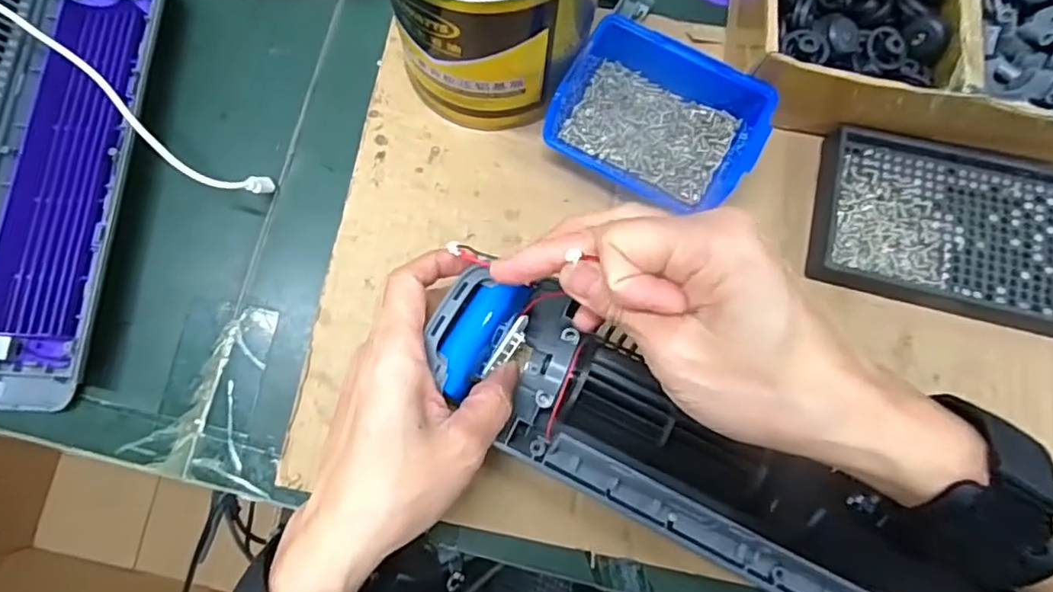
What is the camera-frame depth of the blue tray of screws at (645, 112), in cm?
35.9
